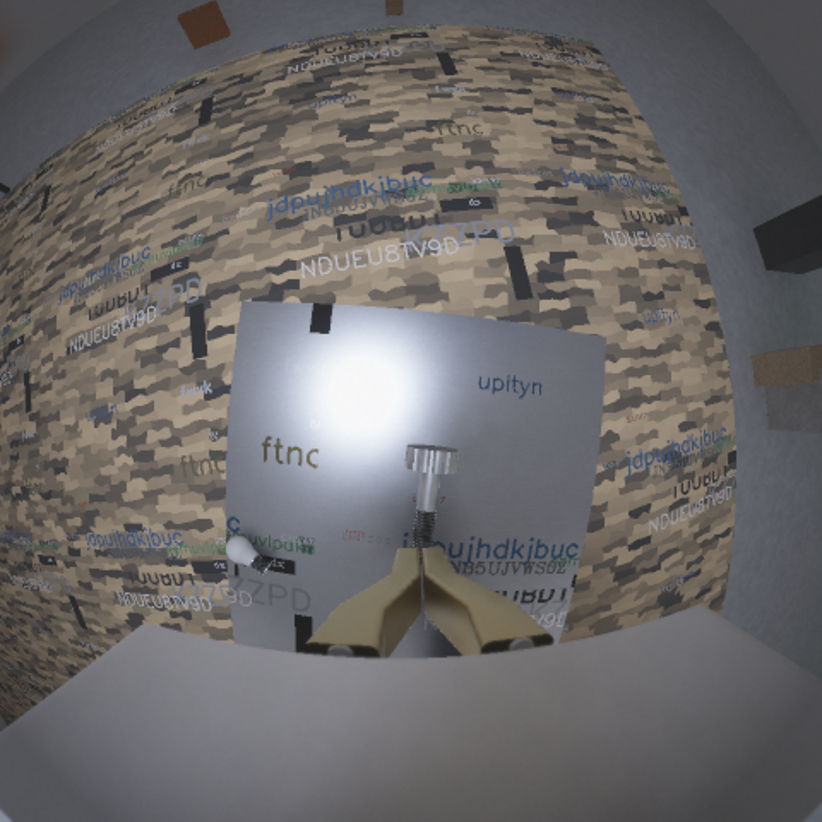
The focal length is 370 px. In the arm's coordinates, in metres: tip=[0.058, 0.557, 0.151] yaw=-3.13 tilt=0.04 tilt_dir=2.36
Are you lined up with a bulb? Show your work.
Bulb: at (245, 553)
Where the gripper would land: (408, 484)
Offset right in the picture ≈ -0.133 m
Offset up in the picture ≈ -0.054 m
Picture right, in the arm's axes = (cos(yaw), sin(yaw)) = (cos(-3.13), sin(-3.13)) = (-1.000, -0.012)
Picture up, in the arm's axes = (-sin(yaw), cos(yaw)) = (0.012, -1.000)
Move = offset right × picture right + offset up × picture up = -0.133 × (-1.000, -0.012) + (-0.054) × (0.012, -1.000) = (0.132, 0.056) m
Target = tip + move = (0.058, 0.557) + (0.132, 0.056) = (0.190, 0.613) m
Distance to move = √(0.132² + 0.056²) = 0.143 m
Lined up (within 0.02 m)? 0.143 ≥ 0.02, so no
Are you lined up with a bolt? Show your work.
Bolt: at (428, 487)
Where the gripper would land: (408, 484)
Offset right in the picture ≈ 0.013 m
Offset up in the picture ≈ 0.004 m
Picture right, in the arm's axes = (cos(yaw), sin(yaw)) = (cos(-3.13), sin(-3.13)) = (-1.000, -0.012)
Picture up, in the arm's axes = (-sin(yaw), cos(yaw)) = (0.012, -1.000)
Move = offset right × picture right + offset up × picture up = 0.013 × (-1.000, -0.012) + 0.004 × (0.012, -1.000) = (-0.013, -0.004) m
Target = tip + move = (0.058, 0.557) + (-0.013, -0.004) = (0.045, 0.553) m
Distance to move = √((-0.013)² + (-0.004)²) = 0.014 m
Lined up (within 0.02 m)? 0.014 < 0.02, so yes
